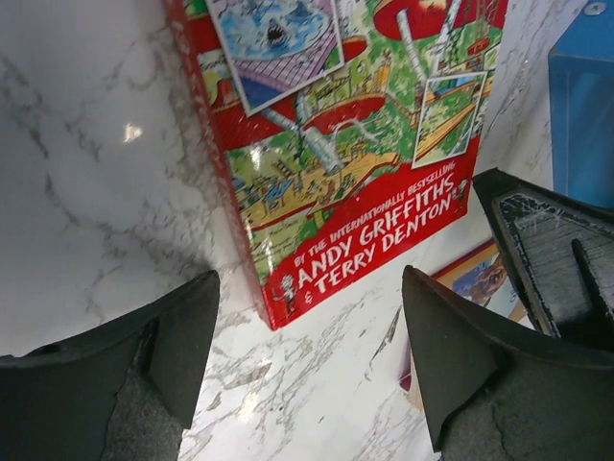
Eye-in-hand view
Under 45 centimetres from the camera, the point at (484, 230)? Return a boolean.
true

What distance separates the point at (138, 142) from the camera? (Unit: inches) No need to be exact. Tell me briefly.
From the lens, the point at (138, 142) is about 4 inches away.

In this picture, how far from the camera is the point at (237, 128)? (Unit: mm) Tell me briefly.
Seen from the camera, the point at (237, 128) lies at a depth of 110 millimetres.

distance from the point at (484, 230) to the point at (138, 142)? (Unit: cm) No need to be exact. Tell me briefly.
Going straight from the point at (484, 230) to the point at (138, 142) covers 26 centimetres.

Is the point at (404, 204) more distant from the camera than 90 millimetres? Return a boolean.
true

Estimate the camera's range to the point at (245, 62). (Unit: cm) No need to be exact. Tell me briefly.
The point at (245, 62) sits 10 centimetres from the camera.

